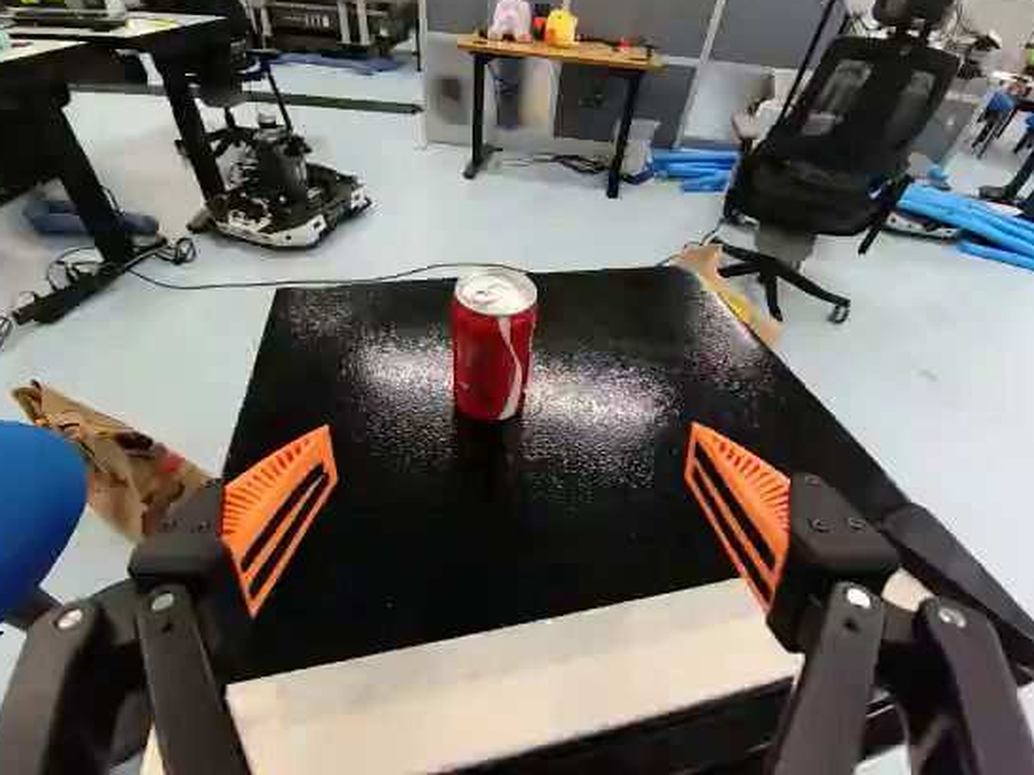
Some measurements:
Query: Where in the image do you see a brown paper bag, and how far from the camera (in cm)? Write 'none' for anything that's not in the picture.
Result: column 120, row 464, 89.1 cm
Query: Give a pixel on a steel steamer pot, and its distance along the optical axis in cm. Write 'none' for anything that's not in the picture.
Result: none
